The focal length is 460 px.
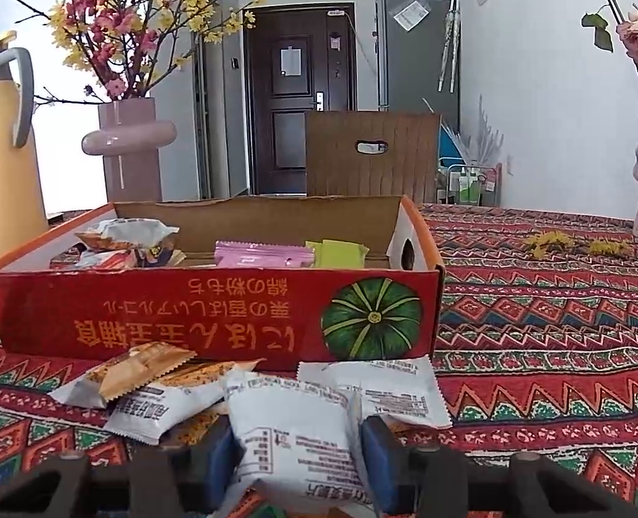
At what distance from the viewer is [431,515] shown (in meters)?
0.065

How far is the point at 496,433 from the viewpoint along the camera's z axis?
216mm

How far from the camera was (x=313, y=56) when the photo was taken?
15.101 feet

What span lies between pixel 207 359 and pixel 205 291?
0.048m

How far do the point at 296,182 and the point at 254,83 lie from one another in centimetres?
119.1

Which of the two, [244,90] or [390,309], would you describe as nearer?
[390,309]

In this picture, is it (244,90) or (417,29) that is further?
(244,90)

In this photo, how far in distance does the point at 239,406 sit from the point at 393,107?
3195mm

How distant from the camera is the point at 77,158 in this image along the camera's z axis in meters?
2.785

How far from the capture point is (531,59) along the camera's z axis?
1544mm

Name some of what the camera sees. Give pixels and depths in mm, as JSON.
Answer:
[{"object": "white packet", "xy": [297, 444], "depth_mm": 118}]

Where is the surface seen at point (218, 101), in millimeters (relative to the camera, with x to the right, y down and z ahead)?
(-872, -1429, 3893)

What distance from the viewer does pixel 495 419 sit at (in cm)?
22.7

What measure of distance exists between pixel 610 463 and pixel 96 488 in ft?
0.754

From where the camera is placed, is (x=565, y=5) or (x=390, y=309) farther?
(x=565, y=5)

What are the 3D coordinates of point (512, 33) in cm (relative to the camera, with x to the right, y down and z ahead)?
(84.2, -100.8, 172.0)

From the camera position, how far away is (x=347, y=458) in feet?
0.391

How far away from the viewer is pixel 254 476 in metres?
0.106
